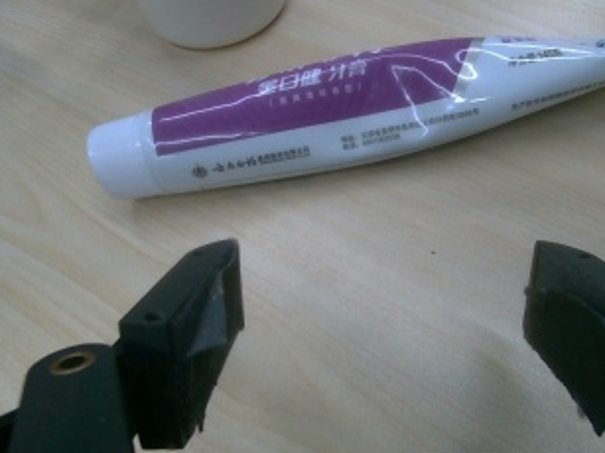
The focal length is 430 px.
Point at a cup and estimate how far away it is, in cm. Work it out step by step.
Pixel: (198, 24)
Opposite edges: (150, 24), (267, 24)
Size in the image = 267 − 150 = 117 px
True size ≈ 5.4 cm
Distance = focal length × true size / size in the image = 430 × 5.4 / 117 = 19.8 cm
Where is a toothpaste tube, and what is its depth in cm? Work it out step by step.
Pixel: (351, 111)
Opposite edges: (388, 49), (411, 150)
Size in the image = √((411 − 388)² + (150 − 49)²) = 104 px
True size ≈ 3.4 cm
Distance = focal length × true size / size in the image = 430 × 3.4 / 104 = 14.1 cm
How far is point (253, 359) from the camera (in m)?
0.13
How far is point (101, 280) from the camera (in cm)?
14.4
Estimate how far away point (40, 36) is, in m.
0.22
